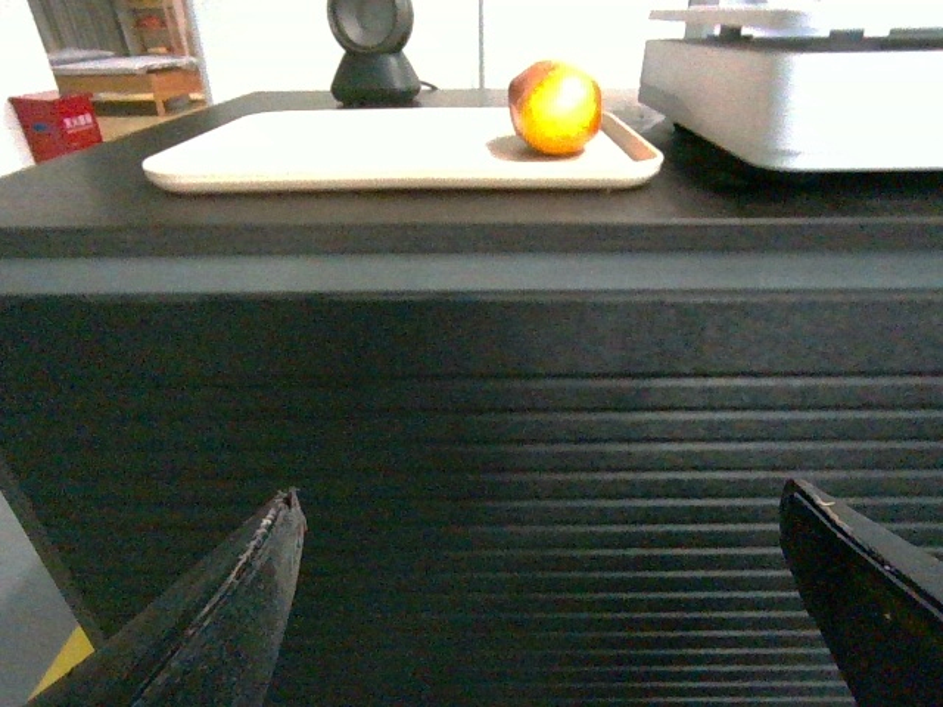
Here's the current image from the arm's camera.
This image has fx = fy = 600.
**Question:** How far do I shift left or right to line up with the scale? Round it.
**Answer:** For the scale: 6 inches to the right.

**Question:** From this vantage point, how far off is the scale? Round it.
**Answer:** Maybe 11 inches.

